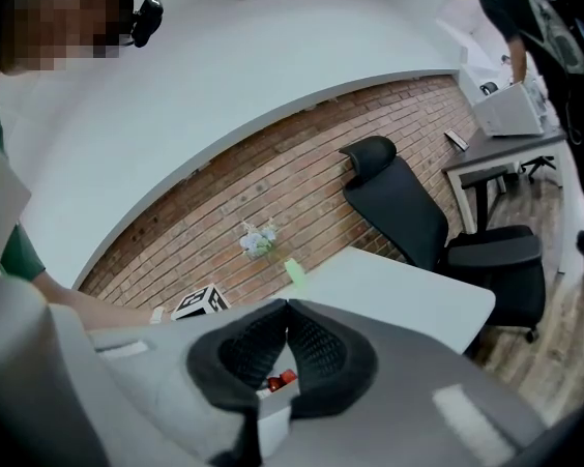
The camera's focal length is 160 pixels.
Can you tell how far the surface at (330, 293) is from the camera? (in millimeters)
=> Around 468 millimeters.
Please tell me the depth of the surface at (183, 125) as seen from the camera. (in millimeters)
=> Around 491 millimeters.
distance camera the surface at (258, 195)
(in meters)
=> Around 0.681 meters.
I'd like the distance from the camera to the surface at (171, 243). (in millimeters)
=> Around 656 millimeters.
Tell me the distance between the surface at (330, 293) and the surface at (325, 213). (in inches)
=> Around 14.7 inches.
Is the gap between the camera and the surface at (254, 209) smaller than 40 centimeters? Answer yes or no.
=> No.
